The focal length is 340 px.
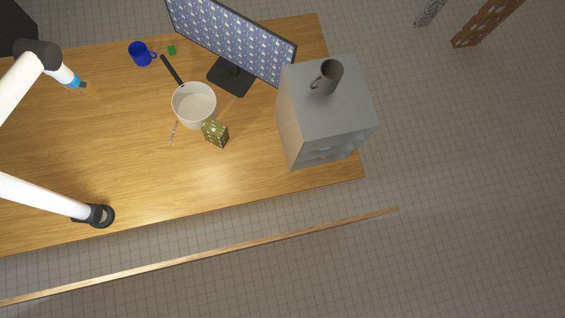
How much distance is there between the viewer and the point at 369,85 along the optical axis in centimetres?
255.4

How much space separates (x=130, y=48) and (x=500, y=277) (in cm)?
264.6

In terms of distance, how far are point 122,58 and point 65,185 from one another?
26.31 inches

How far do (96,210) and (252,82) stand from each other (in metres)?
0.91

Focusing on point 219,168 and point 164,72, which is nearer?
point 219,168

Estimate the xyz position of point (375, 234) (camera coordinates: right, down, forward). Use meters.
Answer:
(0.624, 0.506, 2.262)

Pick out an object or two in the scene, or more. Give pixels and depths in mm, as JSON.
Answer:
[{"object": "pot", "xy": [192, 101], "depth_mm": 1651}, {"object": "mug", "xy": [330, 72], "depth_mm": 1220}, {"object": "box", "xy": [215, 132], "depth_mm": 1449}]

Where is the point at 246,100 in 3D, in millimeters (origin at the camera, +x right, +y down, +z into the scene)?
(-181, -294, 1682)

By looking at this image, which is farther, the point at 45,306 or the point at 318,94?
the point at 45,306

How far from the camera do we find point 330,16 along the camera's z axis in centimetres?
268.3

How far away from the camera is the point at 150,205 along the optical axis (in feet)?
4.95

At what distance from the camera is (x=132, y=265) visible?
6.807ft

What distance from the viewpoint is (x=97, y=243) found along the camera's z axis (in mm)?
2090

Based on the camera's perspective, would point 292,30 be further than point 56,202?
Yes

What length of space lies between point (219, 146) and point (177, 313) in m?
1.13

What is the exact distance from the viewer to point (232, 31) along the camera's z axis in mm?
1328

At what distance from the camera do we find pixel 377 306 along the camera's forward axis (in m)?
2.14

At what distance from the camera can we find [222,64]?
1.71m
